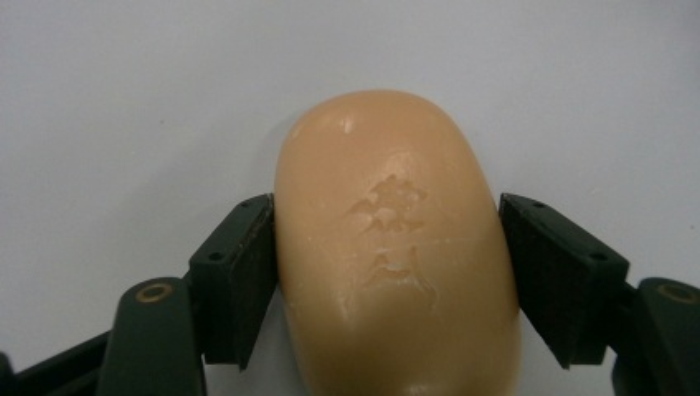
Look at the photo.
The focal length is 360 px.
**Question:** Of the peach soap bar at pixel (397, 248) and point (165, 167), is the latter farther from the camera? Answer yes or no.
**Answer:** Yes

